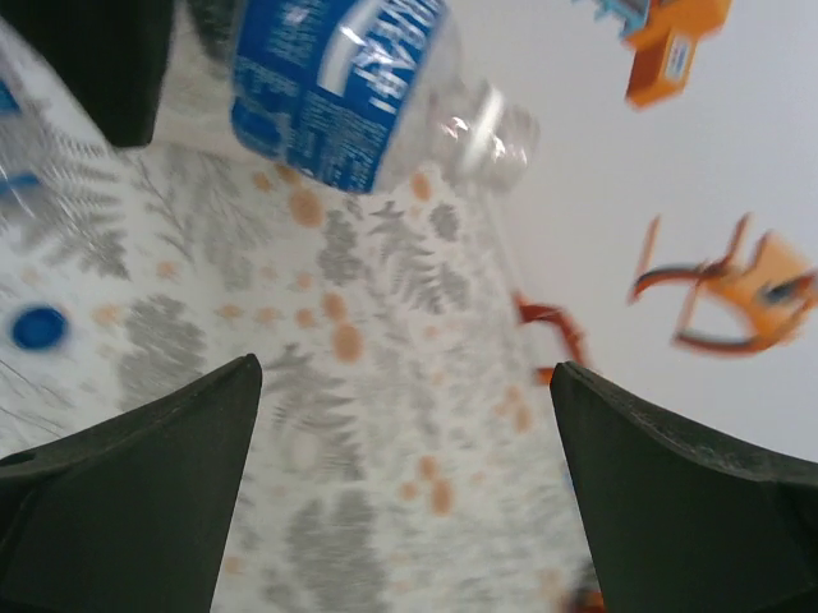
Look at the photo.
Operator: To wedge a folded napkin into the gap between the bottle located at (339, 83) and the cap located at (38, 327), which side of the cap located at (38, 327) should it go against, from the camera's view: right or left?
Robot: right
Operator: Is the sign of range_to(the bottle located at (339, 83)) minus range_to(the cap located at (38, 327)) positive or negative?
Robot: negative
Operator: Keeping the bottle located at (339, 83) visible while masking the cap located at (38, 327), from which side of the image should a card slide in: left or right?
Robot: left
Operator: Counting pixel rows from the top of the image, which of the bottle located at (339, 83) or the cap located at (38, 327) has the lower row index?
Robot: the bottle
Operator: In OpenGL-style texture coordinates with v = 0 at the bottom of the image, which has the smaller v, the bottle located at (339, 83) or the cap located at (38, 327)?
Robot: the cap
